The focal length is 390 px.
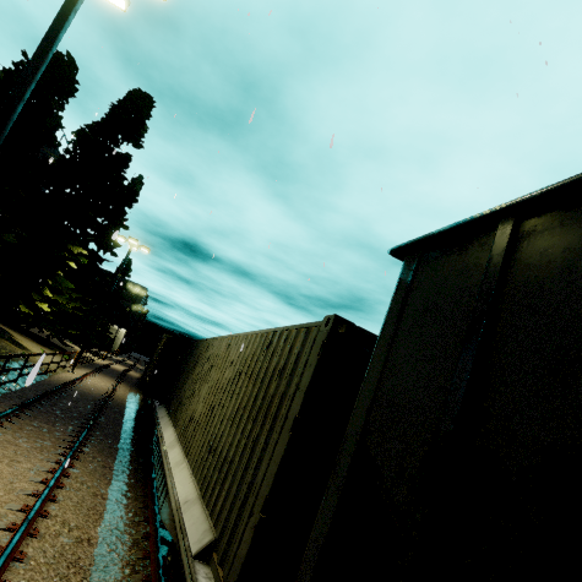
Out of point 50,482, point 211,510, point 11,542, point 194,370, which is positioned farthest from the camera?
point 194,370

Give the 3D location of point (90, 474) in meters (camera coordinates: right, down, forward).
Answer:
(-4.79, 4.40, 8.61)

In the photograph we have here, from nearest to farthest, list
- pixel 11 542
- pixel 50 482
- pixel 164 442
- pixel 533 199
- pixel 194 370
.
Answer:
1. pixel 533 199
2. pixel 11 542
3. pixel 50 482
4. pixel 164 442
5. pixel 194 370

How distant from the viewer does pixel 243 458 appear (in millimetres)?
4234

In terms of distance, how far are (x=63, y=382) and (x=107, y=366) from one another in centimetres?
2178

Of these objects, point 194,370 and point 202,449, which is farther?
point 194,370

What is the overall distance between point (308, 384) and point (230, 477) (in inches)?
67.7

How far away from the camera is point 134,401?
76.3ft

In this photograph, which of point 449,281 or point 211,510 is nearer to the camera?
point 449,281

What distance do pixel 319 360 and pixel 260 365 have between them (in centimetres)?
178

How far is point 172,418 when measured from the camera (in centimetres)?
1003

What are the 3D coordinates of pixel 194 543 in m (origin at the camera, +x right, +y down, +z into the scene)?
(-1.02, 2.67, 3.86)

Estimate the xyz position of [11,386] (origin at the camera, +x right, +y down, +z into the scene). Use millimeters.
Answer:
(-11081, 3835, 14297)

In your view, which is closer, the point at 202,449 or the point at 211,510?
the point at 211,510

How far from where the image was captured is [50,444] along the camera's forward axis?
31.2 feet

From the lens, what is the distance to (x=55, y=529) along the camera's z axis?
570 cm

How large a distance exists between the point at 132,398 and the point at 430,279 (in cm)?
2562

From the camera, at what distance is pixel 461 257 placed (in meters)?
2.03

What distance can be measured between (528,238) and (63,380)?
2326 cm

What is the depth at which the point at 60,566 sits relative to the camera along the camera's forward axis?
4953 mm

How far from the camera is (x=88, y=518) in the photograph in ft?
21.8

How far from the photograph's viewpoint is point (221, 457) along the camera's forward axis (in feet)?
16.2

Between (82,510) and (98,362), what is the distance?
40274mm
